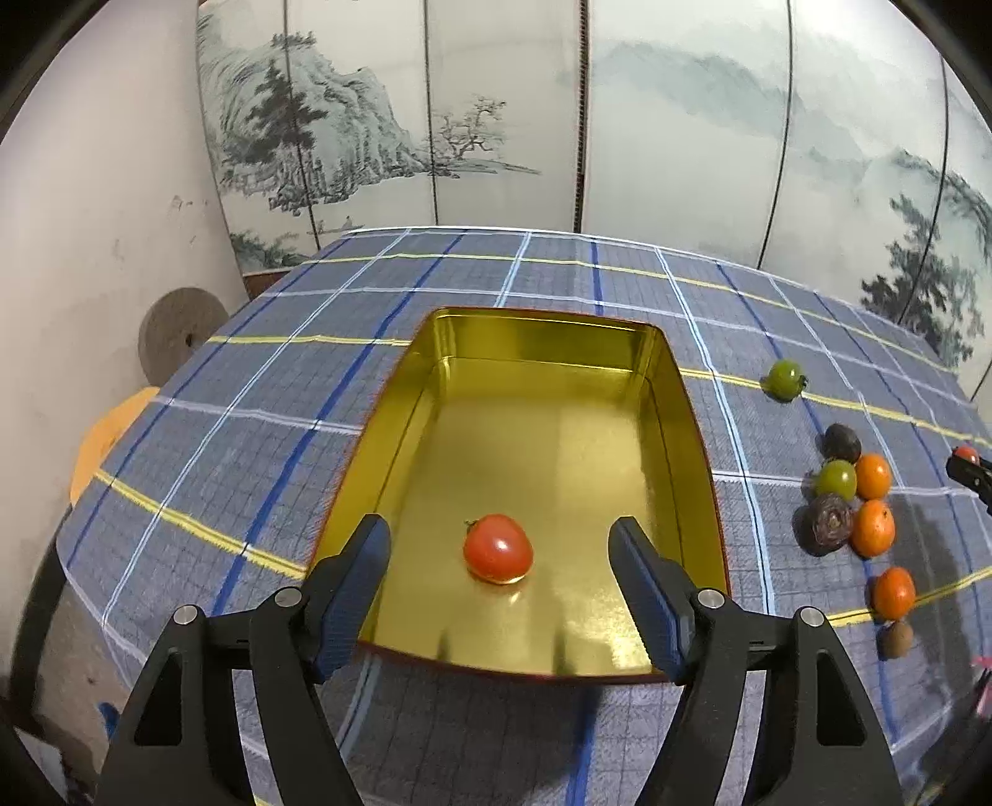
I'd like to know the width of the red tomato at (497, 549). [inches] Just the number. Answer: 1.2
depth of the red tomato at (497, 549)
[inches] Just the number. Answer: 6.5
